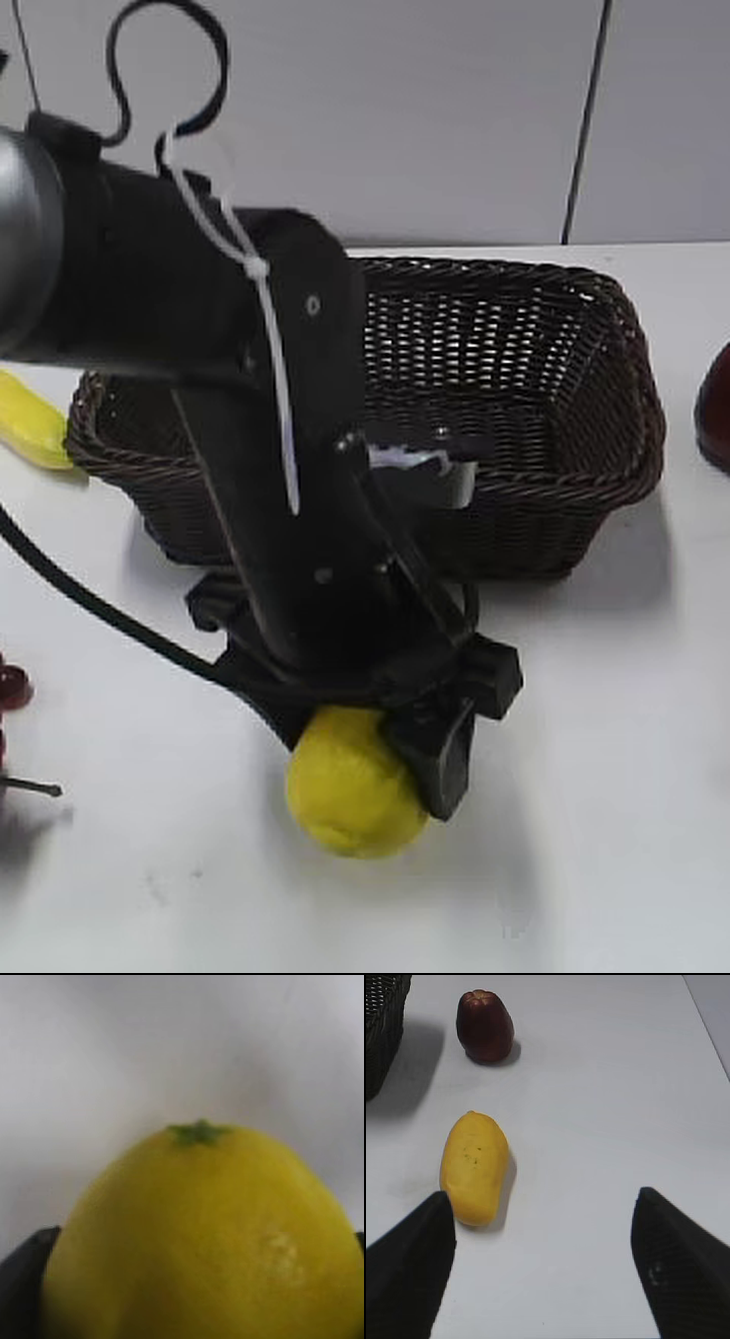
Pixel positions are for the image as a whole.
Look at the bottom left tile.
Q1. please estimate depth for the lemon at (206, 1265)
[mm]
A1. Approximately 86 millimetres.

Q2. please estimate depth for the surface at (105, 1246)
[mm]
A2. Approximately 92 millimetres.

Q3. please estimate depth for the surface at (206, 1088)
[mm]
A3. Approximately 141 millimetres.

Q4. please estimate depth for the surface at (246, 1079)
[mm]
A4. Approximately 142 millimetres.

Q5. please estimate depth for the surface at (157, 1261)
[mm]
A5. Approximately 87 millimetres.

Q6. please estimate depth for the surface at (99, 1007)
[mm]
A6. Approximately 126 millimetres.

